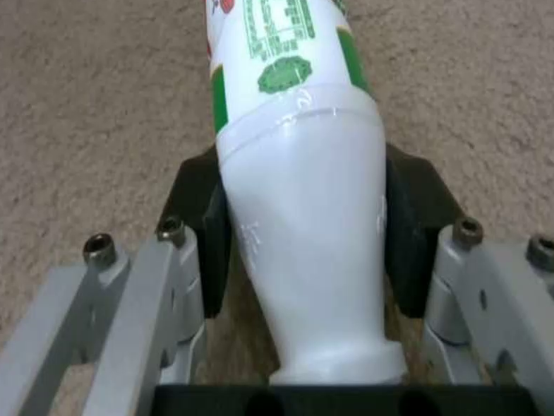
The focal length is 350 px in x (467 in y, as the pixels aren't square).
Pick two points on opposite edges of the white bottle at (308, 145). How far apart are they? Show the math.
Real size ≈ 4.8 cm
Edges: (218, 154), (384, 138)
Apparent size = sqrt((384 - 218)^2 + (154 - 138)^2) = 167 px
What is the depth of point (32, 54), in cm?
17.1
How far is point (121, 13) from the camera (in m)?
0.179
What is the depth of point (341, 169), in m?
0.091
